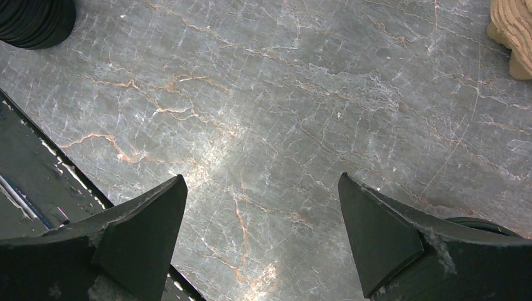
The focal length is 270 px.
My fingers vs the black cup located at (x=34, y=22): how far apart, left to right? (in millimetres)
left 235

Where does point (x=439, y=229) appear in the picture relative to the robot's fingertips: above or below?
below

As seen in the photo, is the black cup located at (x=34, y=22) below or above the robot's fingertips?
above

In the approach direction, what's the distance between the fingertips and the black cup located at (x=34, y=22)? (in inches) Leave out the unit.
8

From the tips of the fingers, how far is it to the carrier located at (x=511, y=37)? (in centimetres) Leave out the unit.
23

